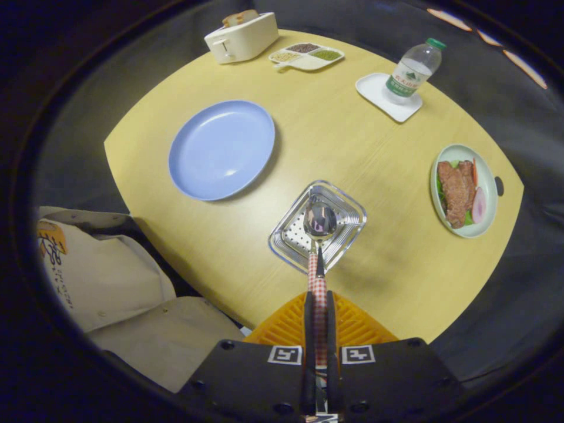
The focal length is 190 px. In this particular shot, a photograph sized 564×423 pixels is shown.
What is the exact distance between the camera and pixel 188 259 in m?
0.35

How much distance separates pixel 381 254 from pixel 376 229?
0.05 metres

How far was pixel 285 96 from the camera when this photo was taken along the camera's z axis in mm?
331

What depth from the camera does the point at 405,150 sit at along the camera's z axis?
29.0 centimetres

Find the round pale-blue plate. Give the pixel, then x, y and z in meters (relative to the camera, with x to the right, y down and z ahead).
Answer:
[222, 150], at (-0.116, -0.130, 0.335)

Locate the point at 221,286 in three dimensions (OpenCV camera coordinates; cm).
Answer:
(-12.3, 16.1, 33.1)

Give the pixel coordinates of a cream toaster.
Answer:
(241,36)

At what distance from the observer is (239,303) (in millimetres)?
324

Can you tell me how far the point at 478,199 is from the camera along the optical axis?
9.16 inches

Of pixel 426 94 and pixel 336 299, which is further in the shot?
pixel 426 94

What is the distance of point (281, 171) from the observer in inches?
12.67

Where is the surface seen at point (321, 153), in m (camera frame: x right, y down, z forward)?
(0.064, -0.117, 0.314)

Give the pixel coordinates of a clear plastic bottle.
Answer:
(414, 69)

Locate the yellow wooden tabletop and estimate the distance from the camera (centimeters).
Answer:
(318,141), 31.6 centimeters

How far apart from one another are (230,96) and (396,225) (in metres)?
0.46

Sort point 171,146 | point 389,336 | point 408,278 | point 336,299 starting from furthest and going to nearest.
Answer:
point 171,146, point 408,278, point 336,299, point 389,336

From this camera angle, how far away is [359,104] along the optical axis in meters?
0.31

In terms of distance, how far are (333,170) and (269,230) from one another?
0.516 ft

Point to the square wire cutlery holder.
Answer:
[352, 218]

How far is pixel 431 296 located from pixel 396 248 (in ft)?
0.52

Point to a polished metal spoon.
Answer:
(319, 222)

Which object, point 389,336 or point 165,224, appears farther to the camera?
point 165,224

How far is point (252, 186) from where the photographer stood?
328mm
